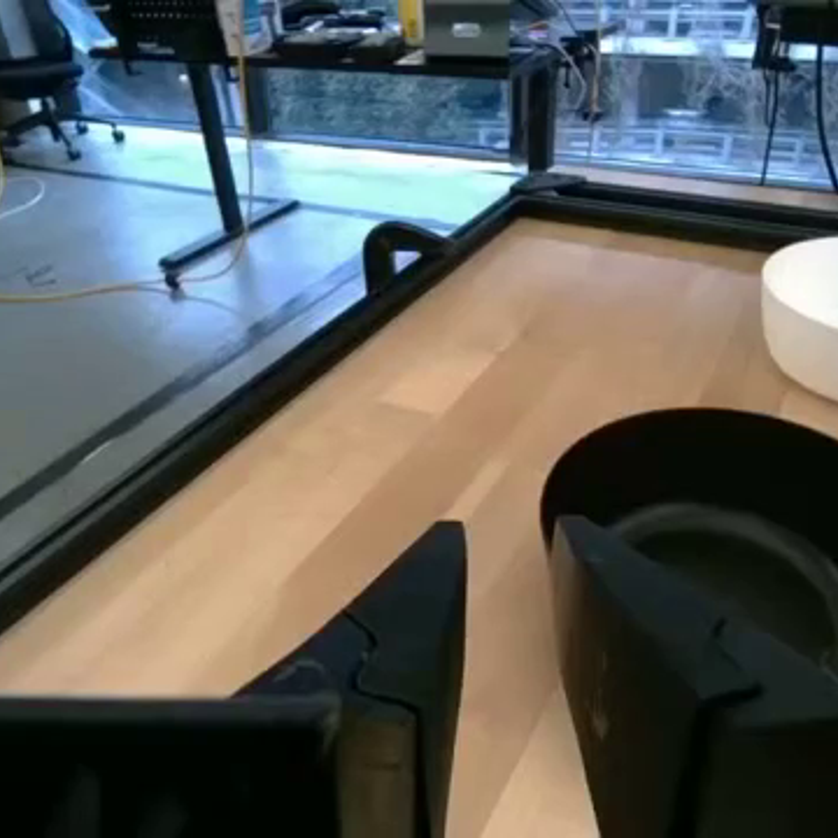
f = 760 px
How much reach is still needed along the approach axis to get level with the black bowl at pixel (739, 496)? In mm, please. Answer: Roughly 240 mm.
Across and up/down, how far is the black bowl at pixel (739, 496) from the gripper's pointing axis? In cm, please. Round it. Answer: It's 14 cm to the right and 10 cm down.
